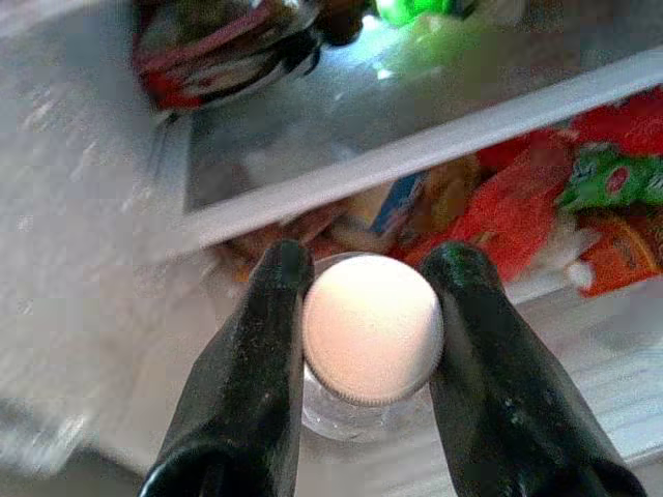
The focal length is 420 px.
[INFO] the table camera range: no table in this image
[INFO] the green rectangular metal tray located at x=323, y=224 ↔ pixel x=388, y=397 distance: can't see any green rectangular metal tray
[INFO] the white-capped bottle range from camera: 0.080 metres
